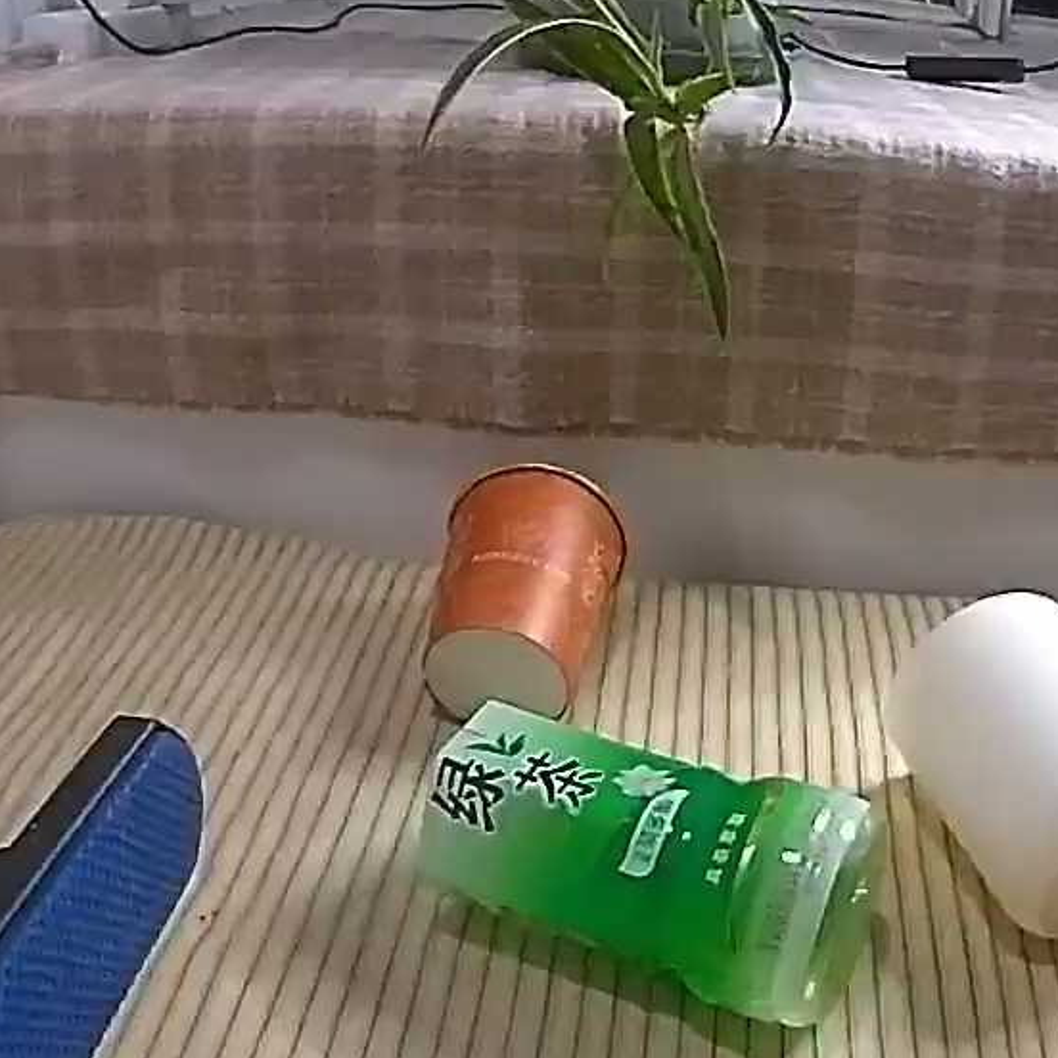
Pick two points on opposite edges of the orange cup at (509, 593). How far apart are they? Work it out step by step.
True size ≈ 6.1 cm
Edge pixels: (440, 580), (605, 613)
Size in pixels = √((605 − 440)² + (613 − 580)²) = 168 px
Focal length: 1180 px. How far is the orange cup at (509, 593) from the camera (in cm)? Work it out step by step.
Distance = focal length × true size ÷ size in pixels = 1180 × 6.1 ÷ 168 = 42.8 cm
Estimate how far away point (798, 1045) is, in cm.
28.8
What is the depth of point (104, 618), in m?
0.438
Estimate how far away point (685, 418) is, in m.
0.500
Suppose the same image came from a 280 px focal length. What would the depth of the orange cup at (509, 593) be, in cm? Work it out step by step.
Distance = focal length × true size ÷ size in pixels = 280 × 6.1 ÷ 168 = 10.2 cm
